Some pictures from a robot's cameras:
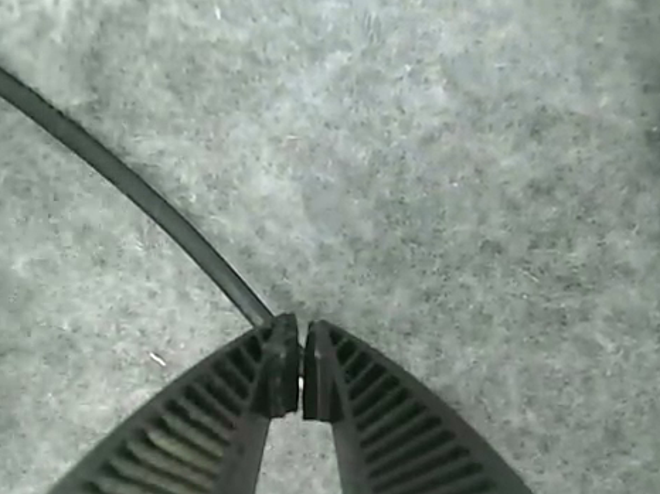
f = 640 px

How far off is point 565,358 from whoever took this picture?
Approximately 154 millimetres.

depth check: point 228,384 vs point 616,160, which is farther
The farther one is point 616,160.

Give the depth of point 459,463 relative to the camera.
It's roughly 92 millimetres from the lens.

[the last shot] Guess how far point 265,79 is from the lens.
Roughly 146 millimetres.

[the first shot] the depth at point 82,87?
Somewhere near 146 millimetres.

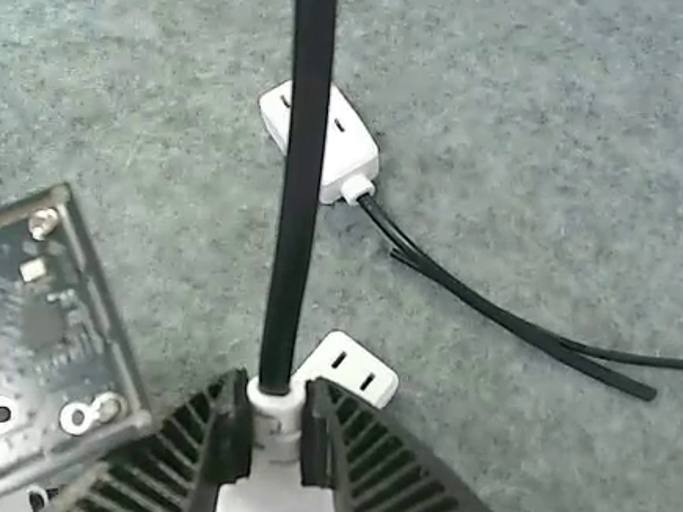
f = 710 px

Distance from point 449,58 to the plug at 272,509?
Roughly 236 millimetres in a straight line.

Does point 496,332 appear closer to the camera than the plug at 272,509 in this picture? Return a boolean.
false

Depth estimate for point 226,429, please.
Looks like 113 millimetres.

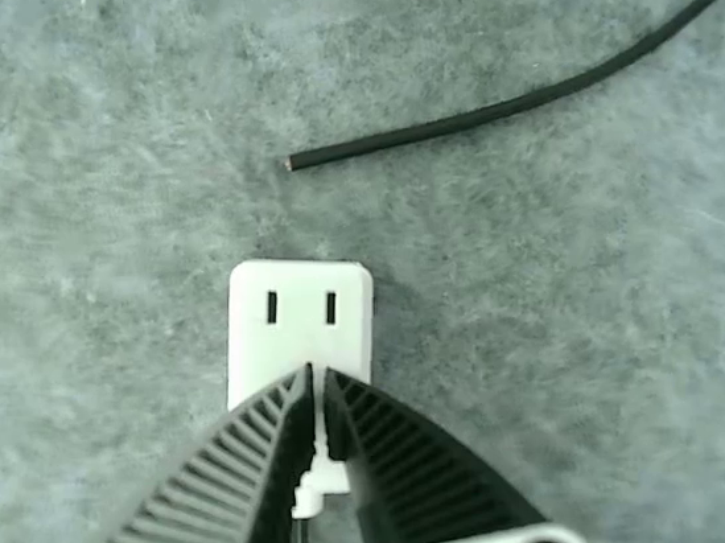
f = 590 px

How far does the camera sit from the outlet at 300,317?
Looks like 128 millimetres.

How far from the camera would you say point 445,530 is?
Looks like 81 millimetres.

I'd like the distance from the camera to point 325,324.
The camera is 128 millimetres from point 325,324.

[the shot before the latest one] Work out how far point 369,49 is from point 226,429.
Estimated: 240 millimetres.

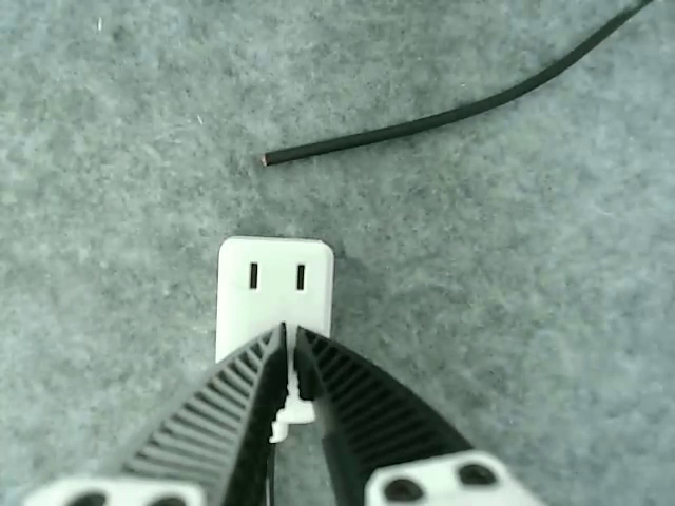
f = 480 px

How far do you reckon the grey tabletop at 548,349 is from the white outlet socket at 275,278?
Roughly 90 millimetres in a straight line.

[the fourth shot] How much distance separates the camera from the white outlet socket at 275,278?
I'd estimate 127 millimetres.

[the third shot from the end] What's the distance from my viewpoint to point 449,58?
That's 318 millimetres.

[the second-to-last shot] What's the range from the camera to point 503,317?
Its depth is about 145 millimetres.

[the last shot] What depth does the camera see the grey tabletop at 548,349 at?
Looks like 151 millimetres.

